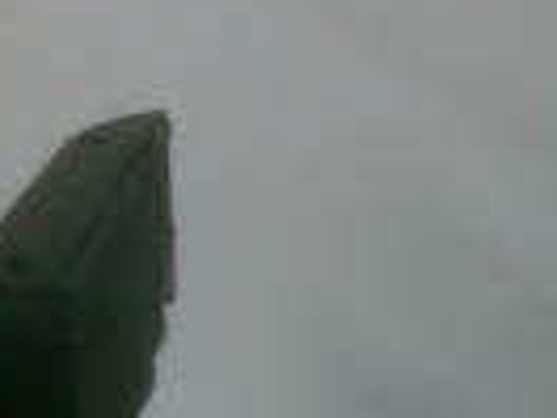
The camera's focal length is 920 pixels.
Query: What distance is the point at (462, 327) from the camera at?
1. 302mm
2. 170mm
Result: 2
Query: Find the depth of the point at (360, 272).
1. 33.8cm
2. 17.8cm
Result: 2
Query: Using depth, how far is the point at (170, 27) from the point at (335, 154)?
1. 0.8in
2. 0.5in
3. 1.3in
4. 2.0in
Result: 4
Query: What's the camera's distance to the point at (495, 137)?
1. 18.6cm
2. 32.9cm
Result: 1
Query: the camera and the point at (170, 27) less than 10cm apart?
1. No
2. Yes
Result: 1
